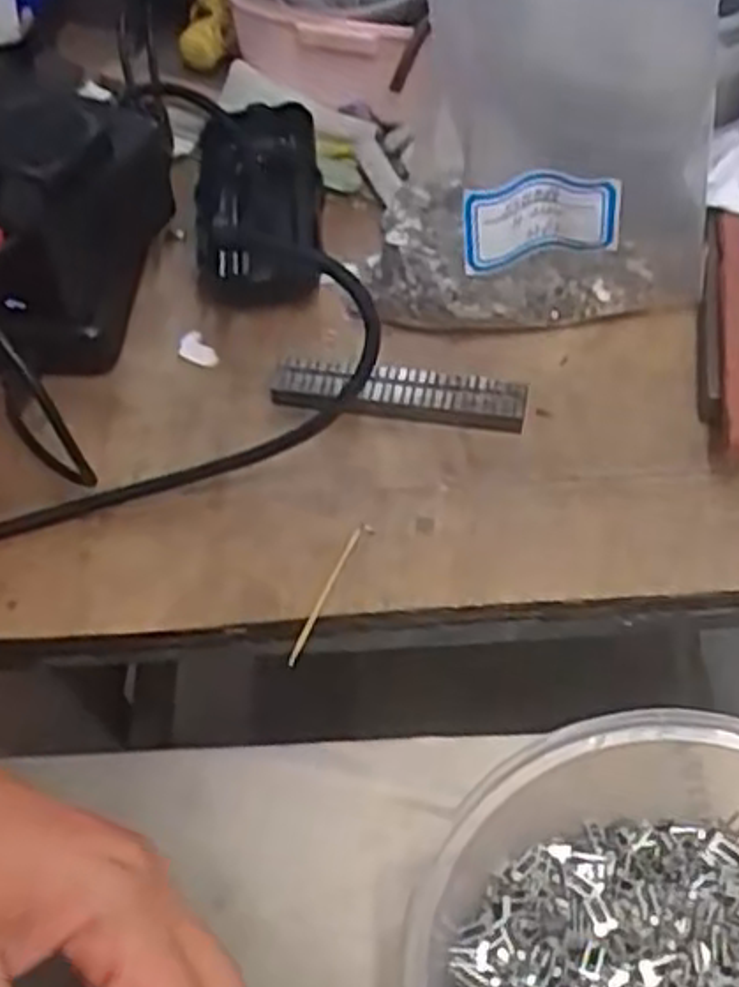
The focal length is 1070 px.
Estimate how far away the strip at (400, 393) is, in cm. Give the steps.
Edges: (272, 378), (526, 408)
Real size: about 10.0 cm
Apparent size = sqrt((526 - 272)^2 + (408 - 378)^2) = 256 px
Depth = focal length * real size / apparent size = 1070 * 10.0 / 256 = 41.8 cm
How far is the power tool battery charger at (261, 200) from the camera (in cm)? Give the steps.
Edges: (256, 103), (261, 307)
Real size: about 8.9 cm
Apparent size = sqrt((261 - 256)^2 + (307 - 103)^2) = 204 px
Depth = focal length * real size / apparent size = 1070 * 8.9 / 204 = 46.7 cm
